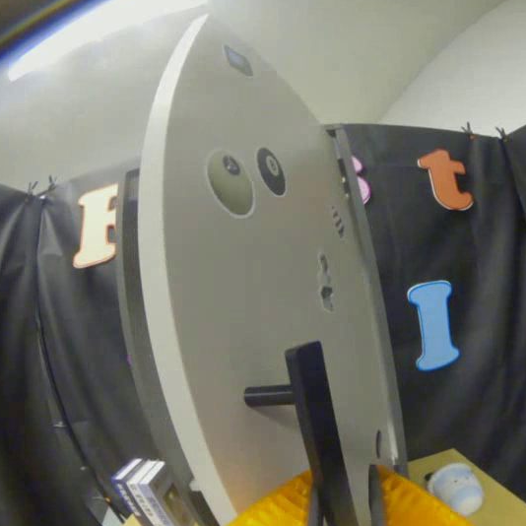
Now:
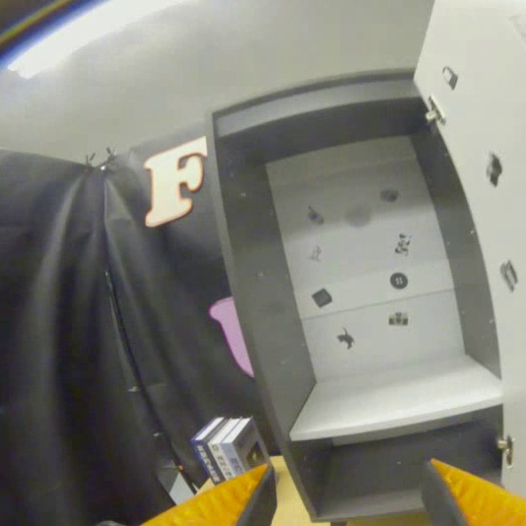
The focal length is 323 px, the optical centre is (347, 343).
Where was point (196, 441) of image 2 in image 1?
[116, 480]
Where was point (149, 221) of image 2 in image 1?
[76, 262]
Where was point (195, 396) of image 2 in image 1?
[116, 436]
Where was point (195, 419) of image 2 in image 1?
[116, 457]
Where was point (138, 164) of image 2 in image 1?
[73, 198]
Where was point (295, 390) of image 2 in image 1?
hidden
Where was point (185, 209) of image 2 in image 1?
[109, 254]
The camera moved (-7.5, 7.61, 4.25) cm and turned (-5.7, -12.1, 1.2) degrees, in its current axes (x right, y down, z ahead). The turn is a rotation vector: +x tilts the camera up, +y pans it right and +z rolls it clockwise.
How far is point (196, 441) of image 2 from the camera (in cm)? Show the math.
In image 1: (116, 480)
Lens distortion: too large to triangulate
Depth by eye ~ 66.2 cm
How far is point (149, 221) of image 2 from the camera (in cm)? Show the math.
In image 1: (76, 262)
Lens distortion: too large to triangulate
Depth by eye ~ 81.7 cm
